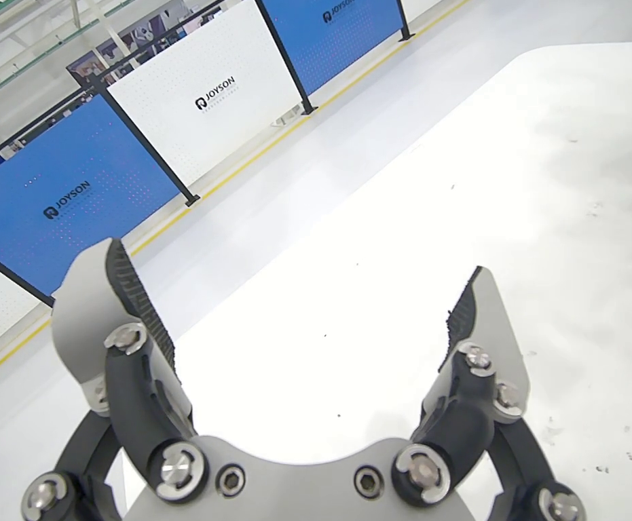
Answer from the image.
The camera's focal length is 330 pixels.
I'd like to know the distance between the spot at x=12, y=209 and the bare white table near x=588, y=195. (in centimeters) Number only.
295.4
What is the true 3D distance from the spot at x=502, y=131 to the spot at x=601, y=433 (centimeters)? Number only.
43.3
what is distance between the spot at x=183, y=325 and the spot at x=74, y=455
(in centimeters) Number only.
166.0
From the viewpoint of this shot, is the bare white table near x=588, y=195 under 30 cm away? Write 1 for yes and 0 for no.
0
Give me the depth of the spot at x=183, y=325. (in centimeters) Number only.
159.6
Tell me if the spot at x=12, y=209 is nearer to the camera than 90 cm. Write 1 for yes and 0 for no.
0
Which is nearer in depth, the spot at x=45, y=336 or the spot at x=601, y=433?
spot at x=601, y=433
